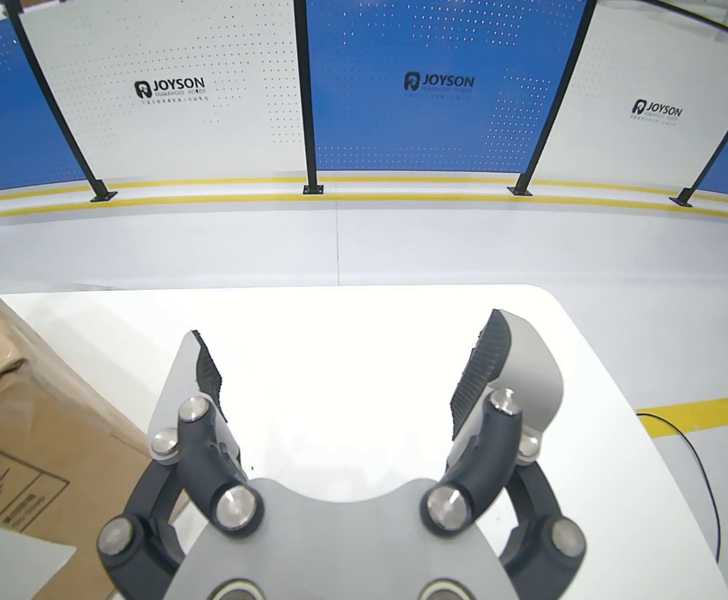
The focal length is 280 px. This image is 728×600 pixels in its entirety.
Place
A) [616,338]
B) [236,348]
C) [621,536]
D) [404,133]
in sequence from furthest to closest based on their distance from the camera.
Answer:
[404,133]
[616,338]
[236,348]
[621,536]

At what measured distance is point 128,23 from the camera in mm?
1264

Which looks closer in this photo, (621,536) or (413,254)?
(621,536)

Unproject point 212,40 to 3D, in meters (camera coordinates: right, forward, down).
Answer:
(-0.773, 1.373, -1.322)

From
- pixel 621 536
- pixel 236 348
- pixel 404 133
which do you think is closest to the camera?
pixel 621 536

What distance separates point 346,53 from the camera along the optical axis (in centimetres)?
147.2

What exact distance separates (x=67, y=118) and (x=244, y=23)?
1191 mm

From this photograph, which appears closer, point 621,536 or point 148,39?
point 621,536

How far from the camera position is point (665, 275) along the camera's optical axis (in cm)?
146.3

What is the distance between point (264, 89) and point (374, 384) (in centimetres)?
186.9

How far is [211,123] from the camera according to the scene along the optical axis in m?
1.640

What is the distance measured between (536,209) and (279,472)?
216.7cm

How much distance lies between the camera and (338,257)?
1.399 meters

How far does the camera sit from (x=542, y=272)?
1.409 meters

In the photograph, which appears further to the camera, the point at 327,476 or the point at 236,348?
the point at 236,348

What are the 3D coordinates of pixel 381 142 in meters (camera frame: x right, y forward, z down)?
(0.107, 1.801, -0.972)

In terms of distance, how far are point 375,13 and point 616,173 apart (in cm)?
194.2

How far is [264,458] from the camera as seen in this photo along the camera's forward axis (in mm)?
220

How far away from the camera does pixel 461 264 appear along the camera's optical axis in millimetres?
1417

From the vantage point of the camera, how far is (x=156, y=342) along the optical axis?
290 mm

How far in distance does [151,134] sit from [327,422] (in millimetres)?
2175

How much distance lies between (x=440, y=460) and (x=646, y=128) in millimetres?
2682

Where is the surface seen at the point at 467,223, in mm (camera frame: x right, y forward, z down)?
(602, 1695, -425)
